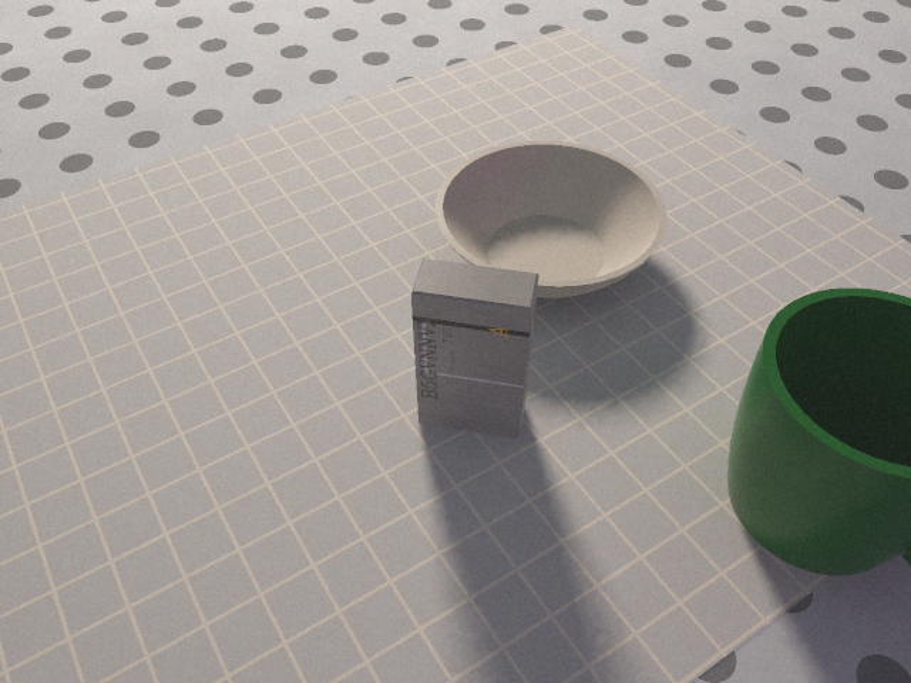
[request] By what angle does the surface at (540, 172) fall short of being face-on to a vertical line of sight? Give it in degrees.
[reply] 52 degrees
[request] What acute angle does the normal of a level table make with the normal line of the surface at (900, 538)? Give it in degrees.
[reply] 85 degrees
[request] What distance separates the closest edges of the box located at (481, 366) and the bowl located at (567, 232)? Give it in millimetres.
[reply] 41 mm
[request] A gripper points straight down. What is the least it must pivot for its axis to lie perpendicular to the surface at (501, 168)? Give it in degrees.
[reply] 57 degrees
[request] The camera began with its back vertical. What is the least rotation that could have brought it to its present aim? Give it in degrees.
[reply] 48 degrees
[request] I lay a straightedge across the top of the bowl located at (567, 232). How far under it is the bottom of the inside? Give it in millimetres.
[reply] 28 mm
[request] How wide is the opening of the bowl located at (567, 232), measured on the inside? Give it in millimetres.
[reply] 101 mm
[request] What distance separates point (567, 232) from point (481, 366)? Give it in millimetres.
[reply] 138 mm
